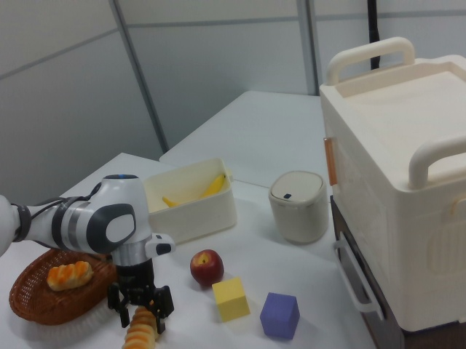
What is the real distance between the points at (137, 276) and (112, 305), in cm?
12.6
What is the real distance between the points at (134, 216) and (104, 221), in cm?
8.9
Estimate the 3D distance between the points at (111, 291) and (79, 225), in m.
0.243
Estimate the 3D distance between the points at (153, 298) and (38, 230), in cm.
28.7
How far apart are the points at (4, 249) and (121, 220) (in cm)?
22.8
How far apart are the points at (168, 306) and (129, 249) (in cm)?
15.8
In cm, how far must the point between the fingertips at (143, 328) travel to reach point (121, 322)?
5.1
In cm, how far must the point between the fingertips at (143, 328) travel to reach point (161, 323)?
5.7
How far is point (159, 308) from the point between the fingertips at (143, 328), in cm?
6.7
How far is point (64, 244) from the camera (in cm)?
81.5
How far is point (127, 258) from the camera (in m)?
0.883
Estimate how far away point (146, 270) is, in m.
0.915
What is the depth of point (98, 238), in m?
0.784
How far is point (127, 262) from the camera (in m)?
0.885
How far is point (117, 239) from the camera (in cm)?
81.0
